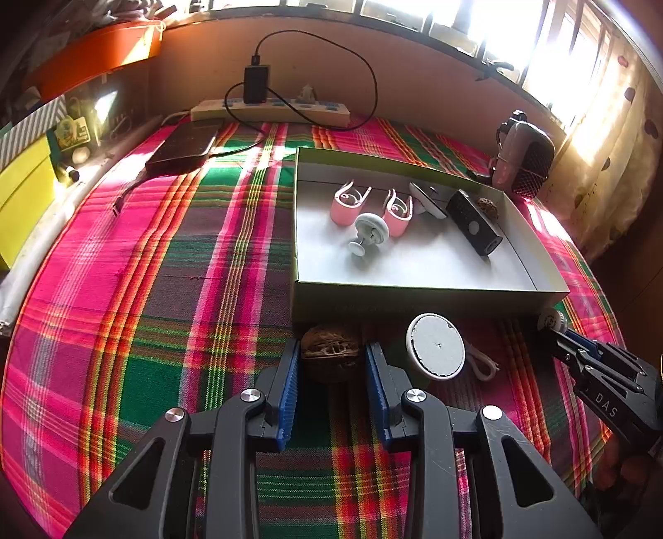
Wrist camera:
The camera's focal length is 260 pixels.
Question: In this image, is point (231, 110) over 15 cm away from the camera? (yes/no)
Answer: Yes

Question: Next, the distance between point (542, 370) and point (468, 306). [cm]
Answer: 10.2 cm

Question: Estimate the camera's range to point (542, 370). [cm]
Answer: 14.3 cm

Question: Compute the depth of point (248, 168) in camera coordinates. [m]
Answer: 0.227 m

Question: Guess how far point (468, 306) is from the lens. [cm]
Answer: 14.1 cm

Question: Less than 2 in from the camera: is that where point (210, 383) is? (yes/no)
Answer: No

